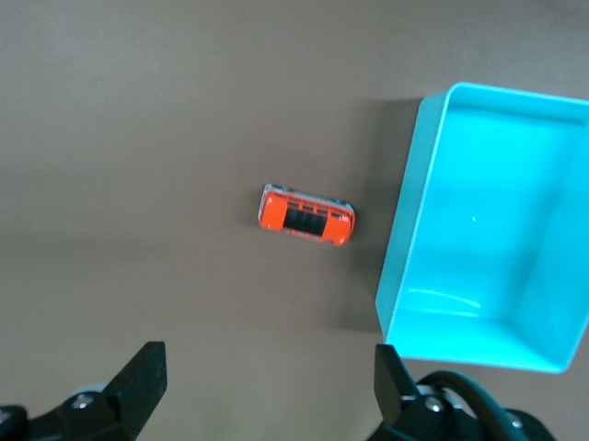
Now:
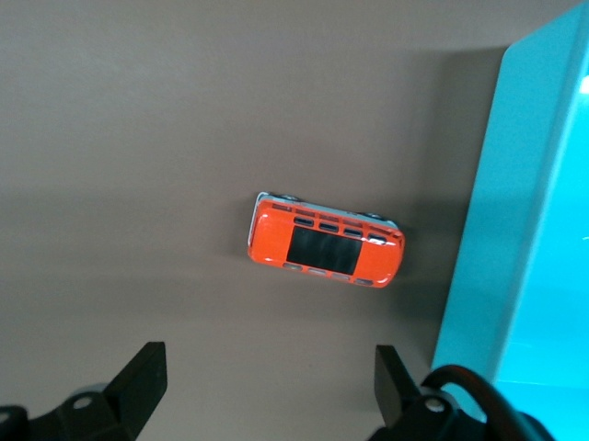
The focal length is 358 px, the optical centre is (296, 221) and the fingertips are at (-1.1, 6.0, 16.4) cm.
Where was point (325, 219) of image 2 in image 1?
[306, 203]
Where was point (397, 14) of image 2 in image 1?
[354, 76]
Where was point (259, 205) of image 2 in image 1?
[267, 193]
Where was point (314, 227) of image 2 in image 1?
[299, 208]
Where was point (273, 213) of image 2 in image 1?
[275, 199]
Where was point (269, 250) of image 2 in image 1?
[272, 221]
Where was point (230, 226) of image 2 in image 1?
[246, 205]
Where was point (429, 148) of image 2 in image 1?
[373, 160]
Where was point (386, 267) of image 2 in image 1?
[342, 233]
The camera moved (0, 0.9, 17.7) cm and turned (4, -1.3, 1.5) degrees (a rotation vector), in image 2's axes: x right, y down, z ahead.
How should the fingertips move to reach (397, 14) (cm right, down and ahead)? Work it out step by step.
Match in image 1: (354, 76)
Lens distortion: small
Corrected for the turn = (354, 76) rotated by (-4, 1.3, -1.5) degrees = (357, 102)
Shift in y = 102 - 14 = 88 px
Pixels from centre = 102 - 221 = -119 px
Depth = (focal length · move down - pixels from centre · move ahead) / shift = (358 · 0.9 - (-119) · 17.7) / 88 = (322.2 - (-2106.3)) / 88 = 2428.5 / 88 = 27.6 cm
Right of the camera ≈ 7.8 cm
Down from the camera ≈ -16.3 cm
From the fingertips = (right, down, depth) - fingertips = (7.8, -16.3, 27.6) - (-1.1, 6.0, 16.4) = (8.9, -22.3, 11.2) cm
Is that point where the fingertips would close? no
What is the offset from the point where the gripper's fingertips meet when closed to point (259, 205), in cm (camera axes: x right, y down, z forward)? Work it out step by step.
Match in image 1: (267, 193)
Lens distortion: small, but the parallax is too slight for a reliable depth
Depth ≈ 26.0 cm
Right of the camera = (x - centre x) · depth / focal length = (259 - 296) · 26.0 / 358 = -2.7 cm
Down from the camera = (y - centre y) · depth / focal length = (205 - 221) · 26.0 / 358 = -1.2 cm
From the fingertips = (right, down, depth) - fingertips = (-2.7, -1.2, 26.0) - (-1.1, 6.0, 16.4) = (-1.6, -7.2, 9.6) cm
Is that point where the fingertips would close? no
